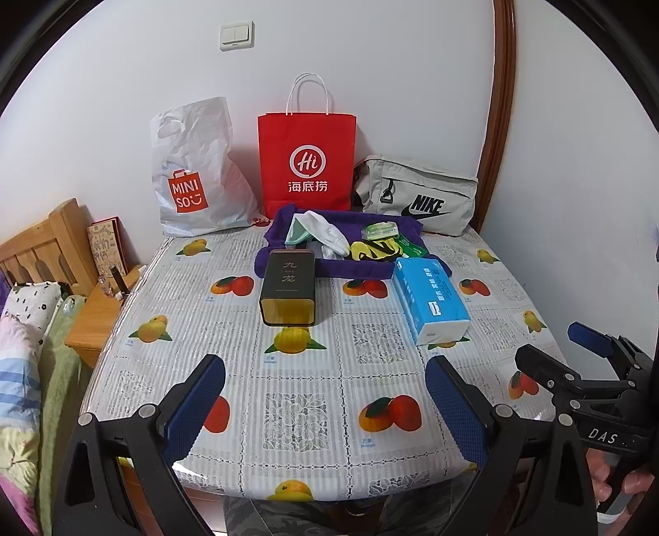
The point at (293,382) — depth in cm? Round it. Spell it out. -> thirty-one centimetres
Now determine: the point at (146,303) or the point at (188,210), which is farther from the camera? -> the point at (188,210)
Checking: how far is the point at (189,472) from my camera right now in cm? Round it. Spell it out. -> twenty centimetres
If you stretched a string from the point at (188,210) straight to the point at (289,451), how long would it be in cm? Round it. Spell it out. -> fifty-one centimetres
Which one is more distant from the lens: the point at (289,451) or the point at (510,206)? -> the point at (510,206)
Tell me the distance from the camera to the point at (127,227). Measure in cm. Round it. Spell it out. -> sixty-seven centimetres
